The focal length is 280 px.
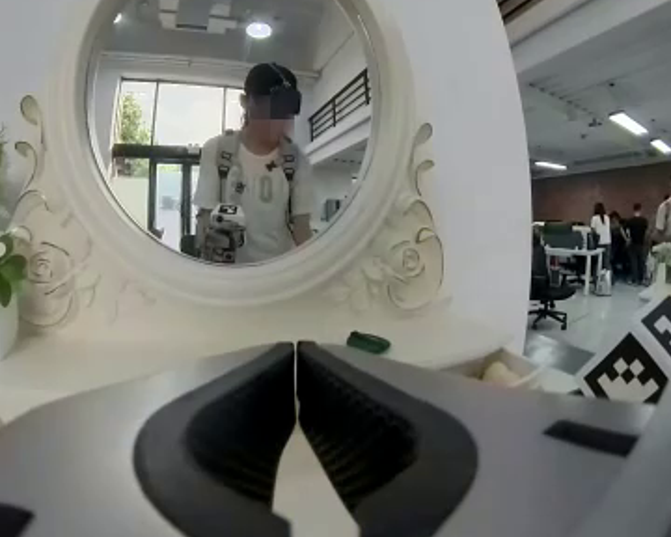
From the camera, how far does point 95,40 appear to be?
0.22 meters

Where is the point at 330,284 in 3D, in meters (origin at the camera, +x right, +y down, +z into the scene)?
(-0.006, 0.023, 0.407)

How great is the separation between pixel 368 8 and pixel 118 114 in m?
0.44

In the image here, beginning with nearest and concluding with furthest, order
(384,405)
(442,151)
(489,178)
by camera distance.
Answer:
(384,405) → (442,151) → (489,178)

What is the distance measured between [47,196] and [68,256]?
0.08m

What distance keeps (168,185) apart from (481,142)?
23.34 inches

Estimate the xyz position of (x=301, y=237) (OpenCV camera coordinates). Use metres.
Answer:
(-0.049, -0.043, 0.398)

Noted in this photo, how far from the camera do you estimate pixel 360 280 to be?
42.7 cm

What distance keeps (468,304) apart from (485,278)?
6.9 centimetres

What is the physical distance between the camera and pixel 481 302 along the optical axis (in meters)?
0.58

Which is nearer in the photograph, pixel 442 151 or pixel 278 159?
pixel 278 159

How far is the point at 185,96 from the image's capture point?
12.44 inches

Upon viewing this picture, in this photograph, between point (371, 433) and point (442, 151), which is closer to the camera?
point (371, 433)

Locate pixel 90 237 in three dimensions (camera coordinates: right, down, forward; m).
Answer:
(-0.295, -0.025, 0.265)

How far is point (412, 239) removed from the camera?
0.46 metres

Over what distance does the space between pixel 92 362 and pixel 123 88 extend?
0.37 metres

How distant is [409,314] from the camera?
47.1 centimetres

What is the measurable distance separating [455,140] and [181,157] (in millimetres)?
486

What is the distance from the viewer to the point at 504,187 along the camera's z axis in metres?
0.58

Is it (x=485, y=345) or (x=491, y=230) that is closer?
(x=485, y=345)

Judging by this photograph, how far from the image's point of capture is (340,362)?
9.9cm

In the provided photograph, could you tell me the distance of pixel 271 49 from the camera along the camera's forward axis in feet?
1.16

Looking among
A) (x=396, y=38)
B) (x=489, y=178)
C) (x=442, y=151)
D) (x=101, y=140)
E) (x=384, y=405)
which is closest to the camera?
(x=384, y=405)
